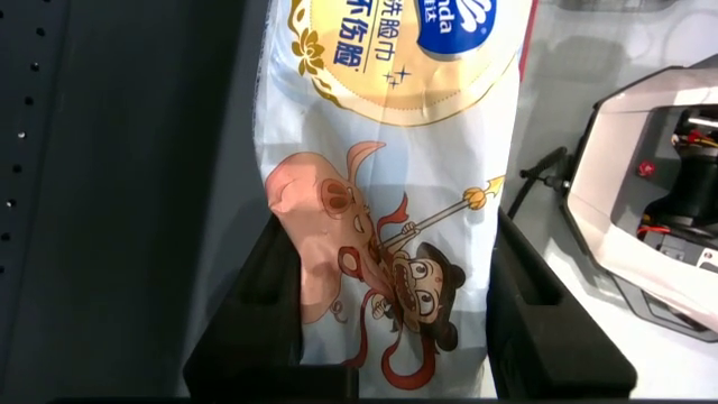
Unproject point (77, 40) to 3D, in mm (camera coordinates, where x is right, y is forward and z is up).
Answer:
(-212, 277, 125)

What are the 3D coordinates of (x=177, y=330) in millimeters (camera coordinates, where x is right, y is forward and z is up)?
(-126, 256, -87)

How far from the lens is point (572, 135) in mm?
1028

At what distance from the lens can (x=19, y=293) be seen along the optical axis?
11.12 inches

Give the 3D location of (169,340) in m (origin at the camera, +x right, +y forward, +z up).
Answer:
(-0.133, 0.259, -0.095)

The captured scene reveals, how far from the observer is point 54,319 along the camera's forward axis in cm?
29.1

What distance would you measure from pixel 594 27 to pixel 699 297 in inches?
31.81

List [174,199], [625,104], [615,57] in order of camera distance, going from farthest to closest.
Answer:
[615,57], [625,104], [174,199]

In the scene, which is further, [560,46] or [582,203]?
[560,46]

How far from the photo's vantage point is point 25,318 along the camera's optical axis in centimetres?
28.7

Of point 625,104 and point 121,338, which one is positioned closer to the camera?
point 121,338

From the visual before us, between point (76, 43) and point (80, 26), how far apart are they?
1.3cm

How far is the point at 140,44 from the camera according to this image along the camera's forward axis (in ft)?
0.88

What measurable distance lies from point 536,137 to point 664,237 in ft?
1.46

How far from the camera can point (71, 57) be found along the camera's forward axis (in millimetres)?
277

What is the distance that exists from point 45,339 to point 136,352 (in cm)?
8.9

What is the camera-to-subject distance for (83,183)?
0.914 ft

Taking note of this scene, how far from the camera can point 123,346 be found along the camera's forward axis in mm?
274

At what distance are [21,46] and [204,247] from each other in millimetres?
191

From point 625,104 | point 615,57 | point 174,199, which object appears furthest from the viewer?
point 615,57

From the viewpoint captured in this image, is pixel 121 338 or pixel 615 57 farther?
pixel 615 57

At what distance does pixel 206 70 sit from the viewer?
0.26 metres

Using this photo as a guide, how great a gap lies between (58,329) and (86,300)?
37 mm
